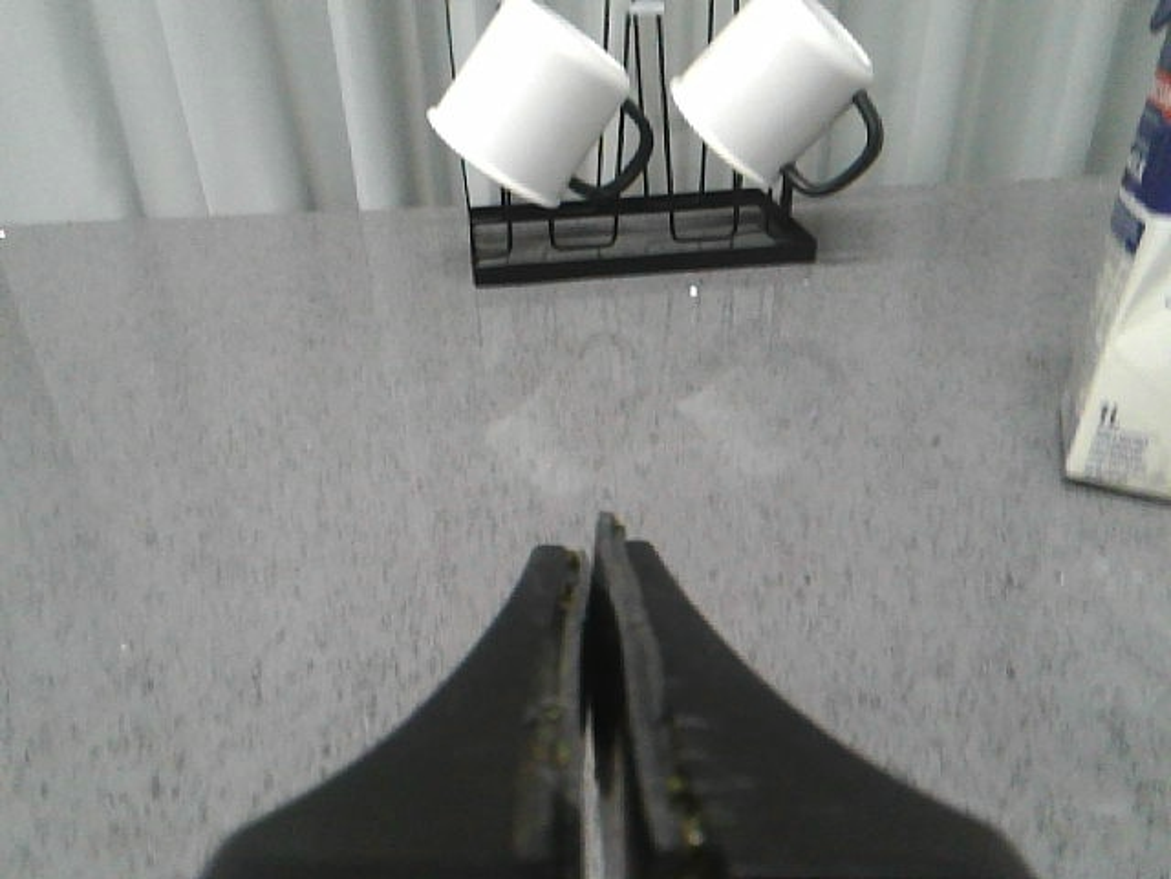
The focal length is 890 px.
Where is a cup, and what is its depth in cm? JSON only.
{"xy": [535, 96], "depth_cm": 49.0}
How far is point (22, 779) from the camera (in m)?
0.26
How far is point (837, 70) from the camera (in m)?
0.51
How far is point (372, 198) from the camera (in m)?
0.73
